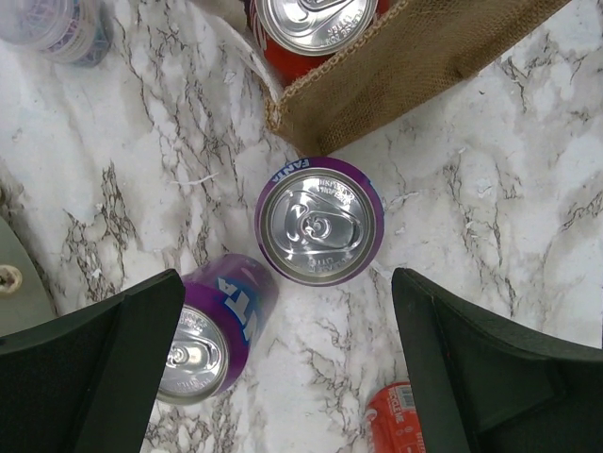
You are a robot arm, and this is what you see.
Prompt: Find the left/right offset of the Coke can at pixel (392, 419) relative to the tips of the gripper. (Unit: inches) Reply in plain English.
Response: Measured sideways from the fingers, the position of the Coke can at pixel (392, 419) is 2.6 in right.

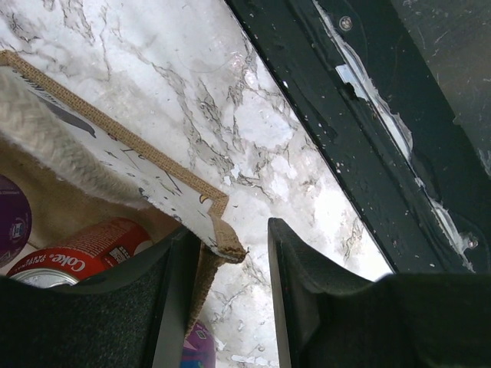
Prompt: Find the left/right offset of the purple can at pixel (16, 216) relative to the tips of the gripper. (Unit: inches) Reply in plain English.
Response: Measured sideways from the fingers, the position of the purple can at pixel (16, 216) is 5.3 in left.

